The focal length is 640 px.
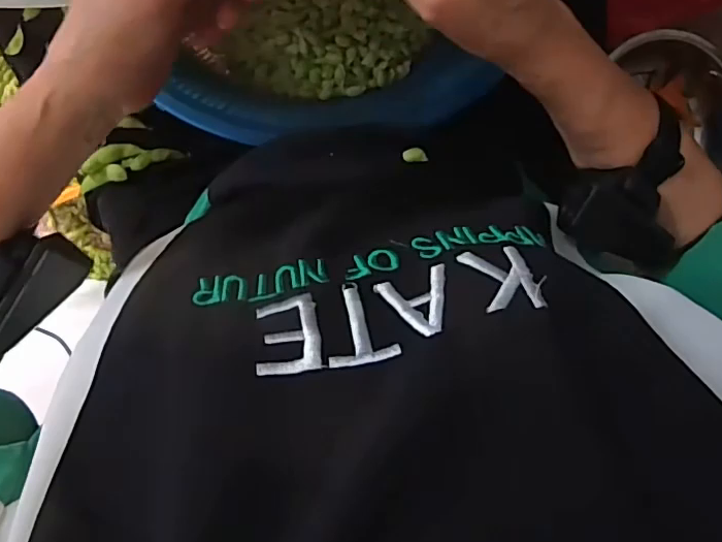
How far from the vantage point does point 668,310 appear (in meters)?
0.258

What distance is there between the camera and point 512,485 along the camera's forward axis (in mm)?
183

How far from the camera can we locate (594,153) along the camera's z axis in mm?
334

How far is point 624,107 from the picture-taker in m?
0.312

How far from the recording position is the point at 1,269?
10.77 inches

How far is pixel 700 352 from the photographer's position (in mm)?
229

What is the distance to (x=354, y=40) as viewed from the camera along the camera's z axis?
53.6cm

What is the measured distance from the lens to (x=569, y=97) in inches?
11.92
